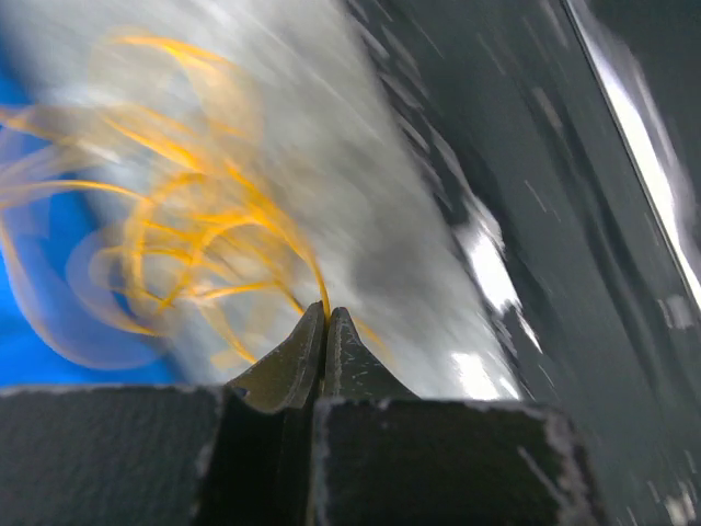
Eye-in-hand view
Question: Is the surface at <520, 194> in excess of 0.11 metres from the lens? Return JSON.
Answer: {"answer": true}

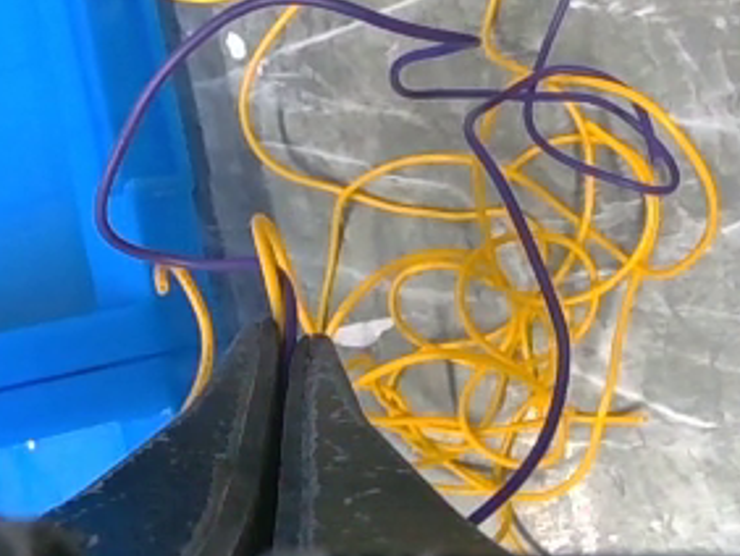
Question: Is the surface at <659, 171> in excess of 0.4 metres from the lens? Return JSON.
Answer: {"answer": false}

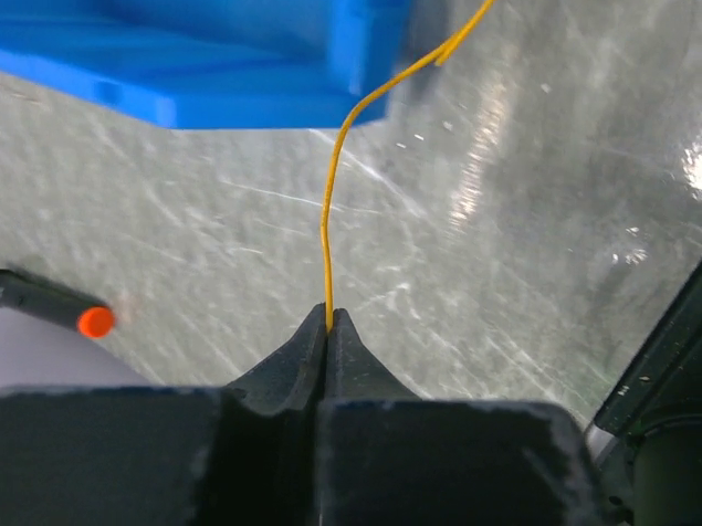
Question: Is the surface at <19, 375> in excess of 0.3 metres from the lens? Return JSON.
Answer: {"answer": true}

